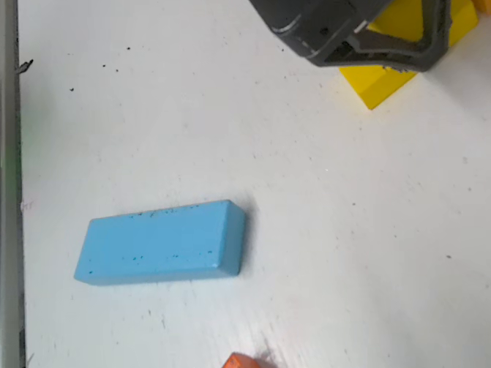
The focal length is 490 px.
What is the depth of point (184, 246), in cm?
21.5
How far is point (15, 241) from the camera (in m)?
0.298
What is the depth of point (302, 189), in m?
0.218
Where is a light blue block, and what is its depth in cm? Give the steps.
Pixel: (184, 242)
Edges: (157, 210), (162, 281)
Size in pixels = sqrt((162 - 157)^2 + (281 - 210)^2) = 71 px
Physical size: about 3.1 cm
Distance from the camera = focal length * physical size / size in pixels = 490 * 3.1 / 71 = 21.4 cm
